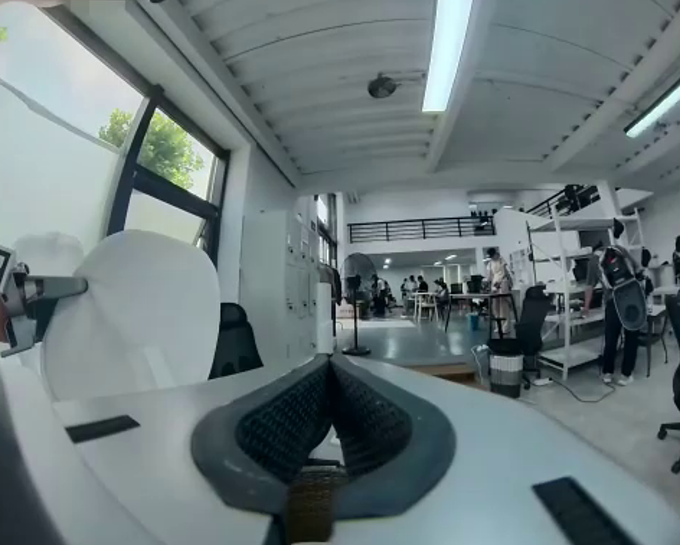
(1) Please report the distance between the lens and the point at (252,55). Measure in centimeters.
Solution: 106.3
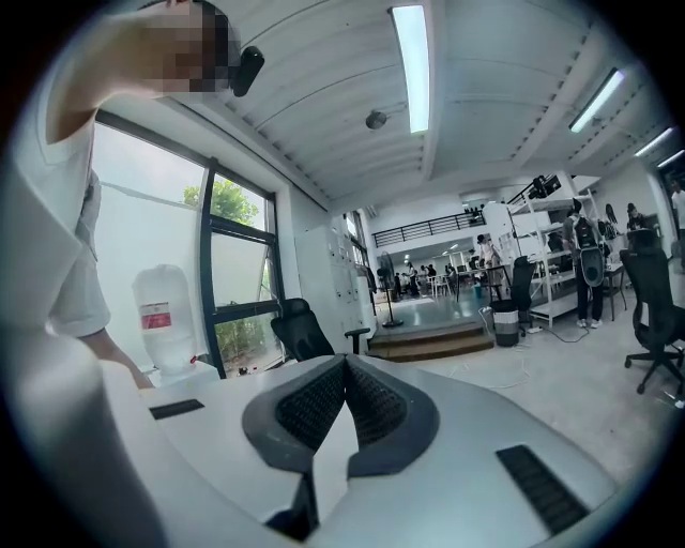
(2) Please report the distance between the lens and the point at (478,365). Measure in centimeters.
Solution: 134.2
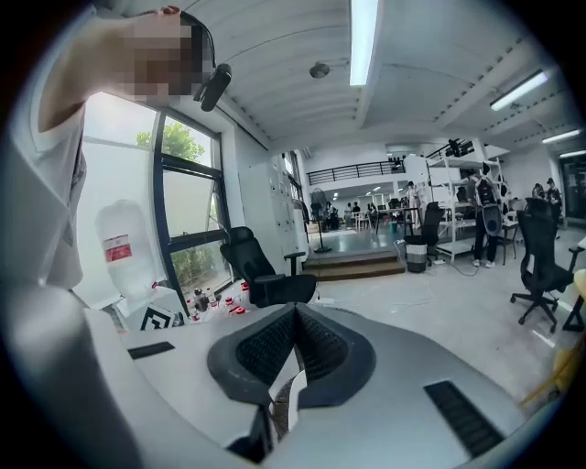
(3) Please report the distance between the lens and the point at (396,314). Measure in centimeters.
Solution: 111.4
